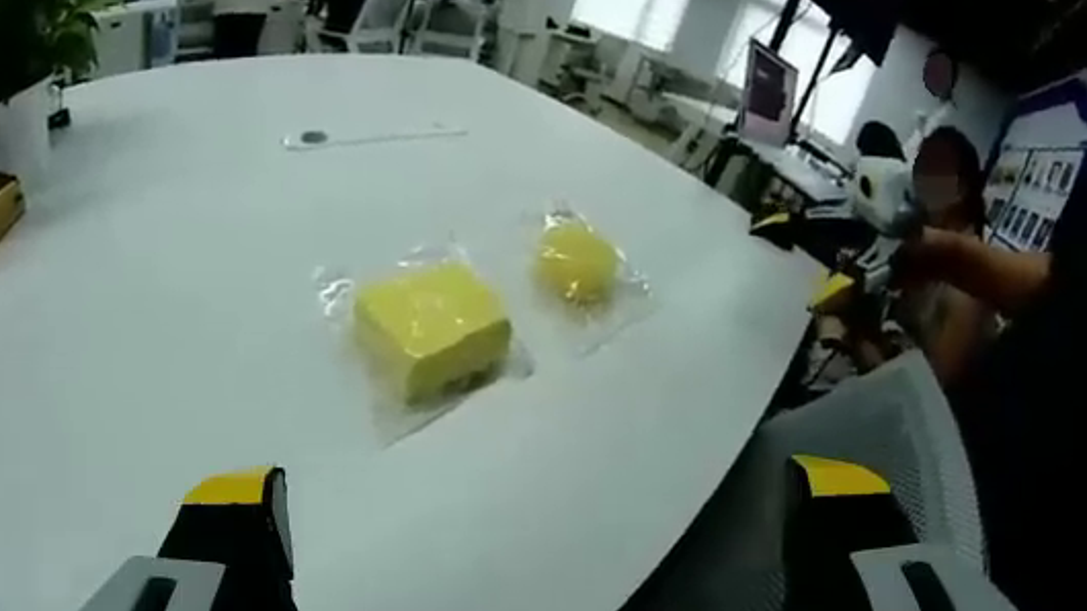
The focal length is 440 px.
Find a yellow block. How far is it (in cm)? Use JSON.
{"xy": [431, 324], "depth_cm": 26.0}
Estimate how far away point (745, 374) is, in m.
0.377
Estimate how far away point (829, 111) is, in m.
3.393
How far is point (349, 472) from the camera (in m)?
0.203
